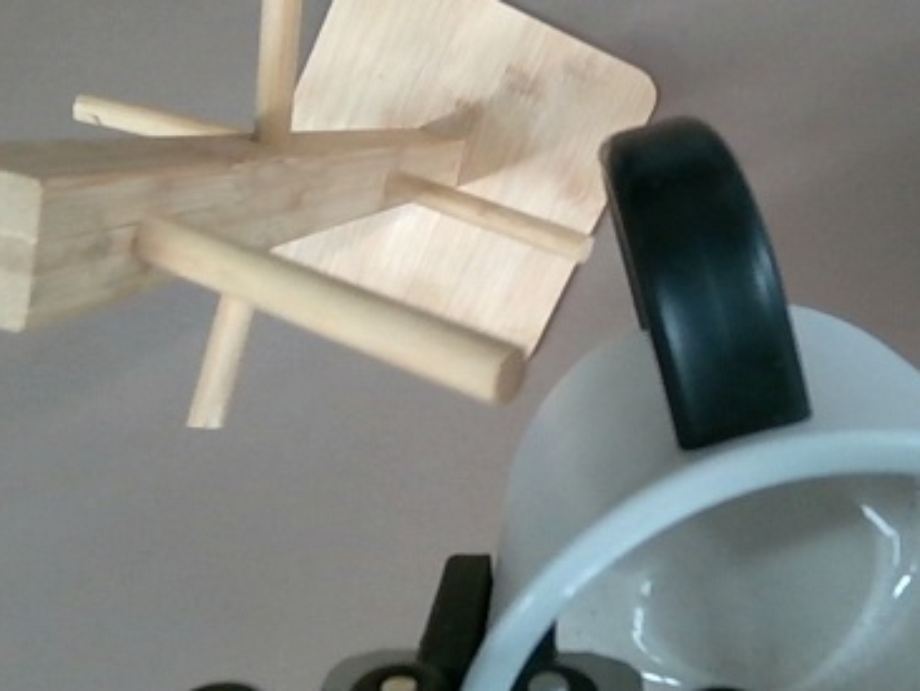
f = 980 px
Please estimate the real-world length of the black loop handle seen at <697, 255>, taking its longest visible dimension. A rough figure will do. 4 cm
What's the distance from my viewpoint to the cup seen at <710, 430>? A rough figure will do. 11 cm
